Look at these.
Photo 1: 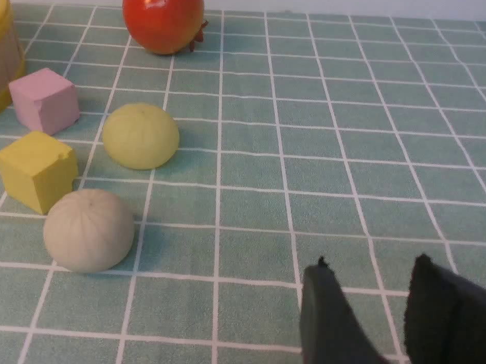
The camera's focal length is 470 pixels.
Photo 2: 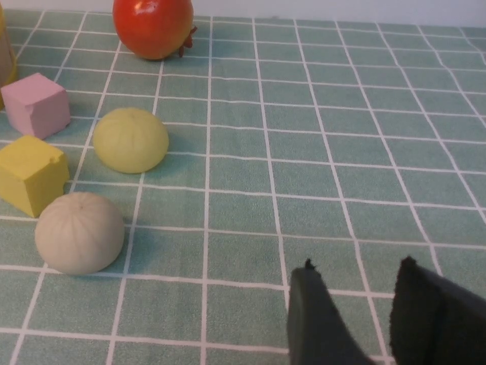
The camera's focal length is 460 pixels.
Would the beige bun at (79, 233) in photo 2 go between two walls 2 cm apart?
nope

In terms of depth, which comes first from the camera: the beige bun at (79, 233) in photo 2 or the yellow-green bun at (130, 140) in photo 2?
Should be the beige bun.

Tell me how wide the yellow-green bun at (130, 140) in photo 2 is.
It measures about 5.6 cm.

